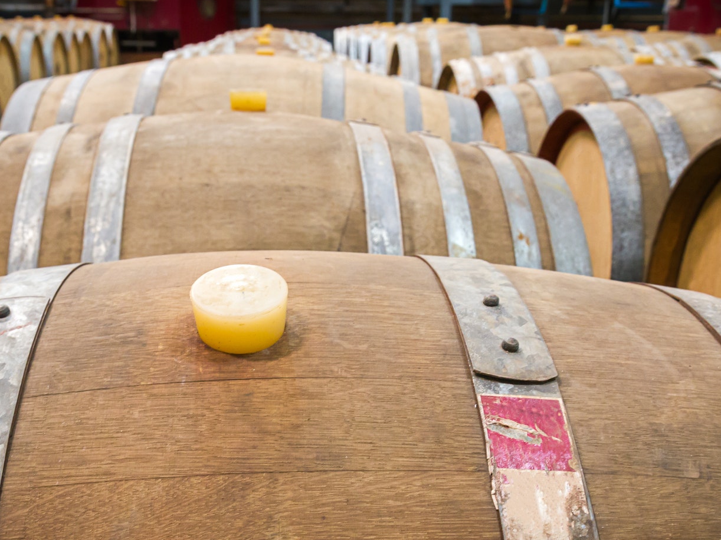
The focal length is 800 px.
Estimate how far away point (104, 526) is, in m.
0.499
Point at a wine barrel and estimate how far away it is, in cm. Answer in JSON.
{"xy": [216, 201], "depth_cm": 96.6}
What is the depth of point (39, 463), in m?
0.521
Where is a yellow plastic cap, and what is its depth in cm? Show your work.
Location: (239, 308)
Endpoints: (193, 310), (287, 306)
Apparent span = √((287 - 193)² + (310 - 306)²) = 94 px
Real span ≈ 6.6 cm
Distance = focal length · real span / apparent span = 800 · 6.6 / 94 = 56.2 cm
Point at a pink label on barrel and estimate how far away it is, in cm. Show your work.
Location: (526, 433)
Endpoints: (480, 407), (576, 466)
Apparent span = √((576 - 480)² + (466 - 407)²) = 113 px
Real span ≈ 7.5 cm
Distance = focal length · real span / apparent span = 800 · 7.5 / 113 = 53.1 cm
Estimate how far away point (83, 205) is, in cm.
97.3
